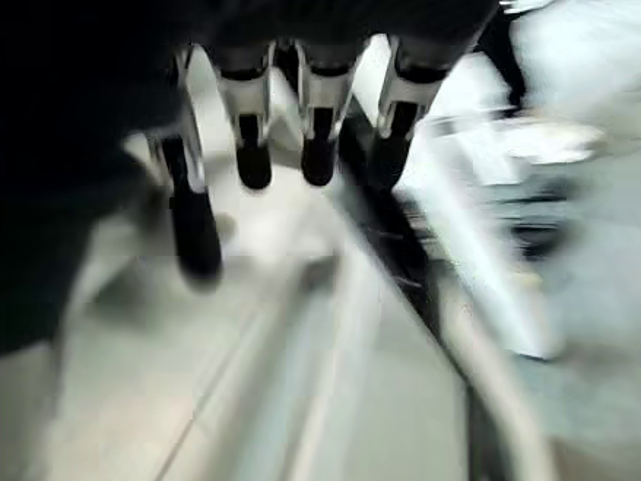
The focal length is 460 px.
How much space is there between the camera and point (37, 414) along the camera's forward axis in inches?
2.89

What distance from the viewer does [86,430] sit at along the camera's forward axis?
6.05 inches

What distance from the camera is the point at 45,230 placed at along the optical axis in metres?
0.057

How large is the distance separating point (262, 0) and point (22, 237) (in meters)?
0.046

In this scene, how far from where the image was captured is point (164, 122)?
61mm

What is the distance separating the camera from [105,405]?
16.2 cm

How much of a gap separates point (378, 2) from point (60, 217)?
55 mm

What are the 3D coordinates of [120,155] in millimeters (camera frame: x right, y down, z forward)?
(-27, -11, 59)

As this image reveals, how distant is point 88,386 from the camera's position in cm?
16.0

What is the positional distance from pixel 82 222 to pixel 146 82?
0.82 inches

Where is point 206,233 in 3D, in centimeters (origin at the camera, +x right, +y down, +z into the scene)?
(-2.9, -0.2, 11.6)

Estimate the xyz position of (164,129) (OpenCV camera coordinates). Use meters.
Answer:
(-0.024, -0.017, 0.068)

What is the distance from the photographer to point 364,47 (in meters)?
0.110

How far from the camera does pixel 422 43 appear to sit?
9.4 centimetres

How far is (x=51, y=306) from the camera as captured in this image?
6.3 centimetres
